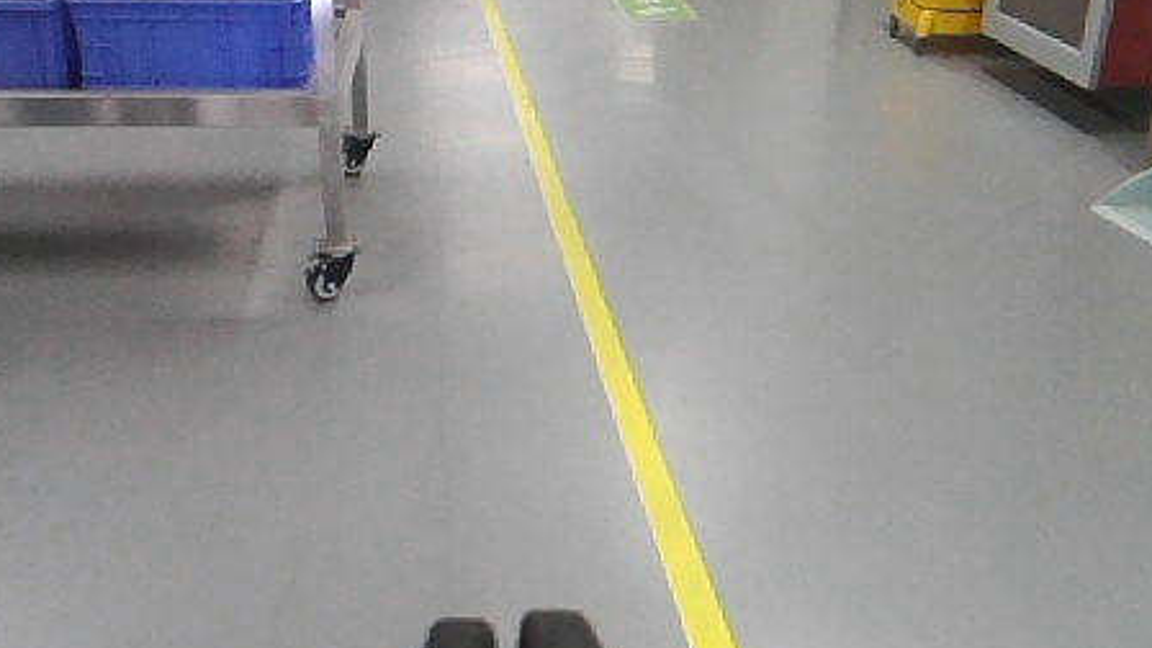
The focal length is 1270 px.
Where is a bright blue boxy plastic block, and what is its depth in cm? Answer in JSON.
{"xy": [150, 27], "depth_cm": 222.7}
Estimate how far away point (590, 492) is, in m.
1.824
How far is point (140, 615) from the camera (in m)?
1.565
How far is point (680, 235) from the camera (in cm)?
269.7
